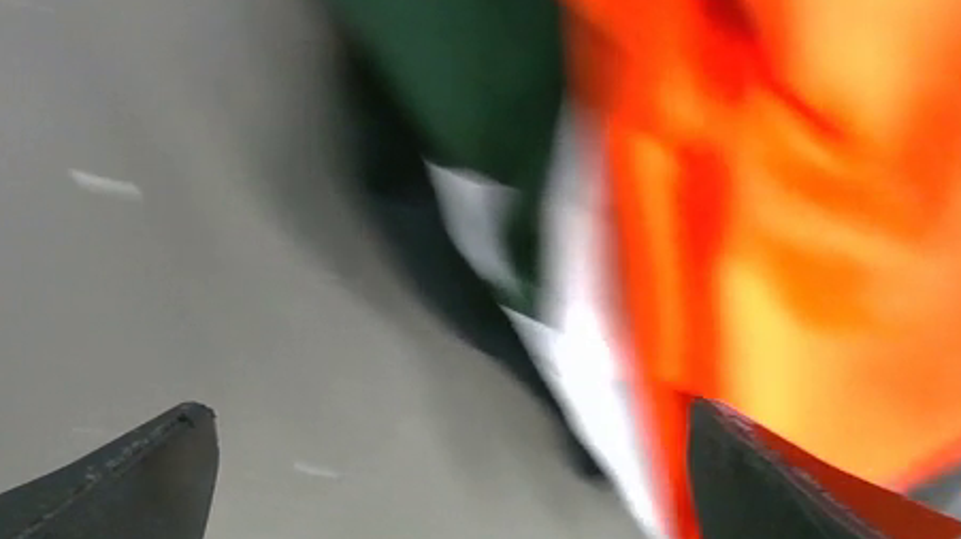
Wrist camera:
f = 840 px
Is the fingertip distance to the orange cloth seen at column 840, row 3 shorter than 10 cm? Format: JSON
Answer:
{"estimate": false}
